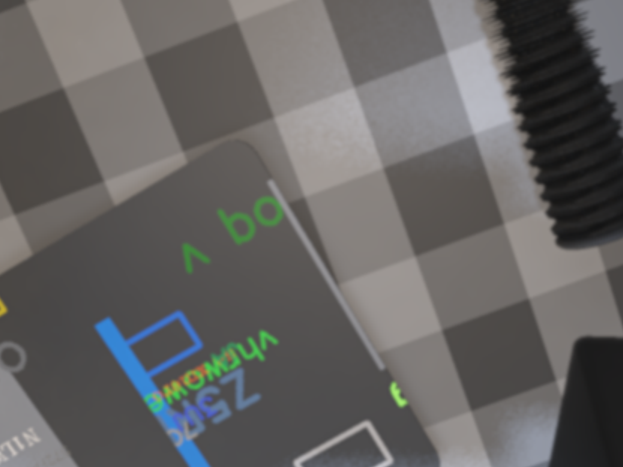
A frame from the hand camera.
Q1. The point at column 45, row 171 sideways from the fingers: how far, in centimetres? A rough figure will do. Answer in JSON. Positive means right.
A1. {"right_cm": -3}

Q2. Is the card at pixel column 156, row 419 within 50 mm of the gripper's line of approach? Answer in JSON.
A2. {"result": true}

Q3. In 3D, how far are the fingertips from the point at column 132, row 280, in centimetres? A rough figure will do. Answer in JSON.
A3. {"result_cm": 3}

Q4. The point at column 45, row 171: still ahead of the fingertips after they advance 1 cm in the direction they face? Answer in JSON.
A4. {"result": true}

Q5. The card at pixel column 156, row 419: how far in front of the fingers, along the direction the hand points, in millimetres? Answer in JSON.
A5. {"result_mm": 12}

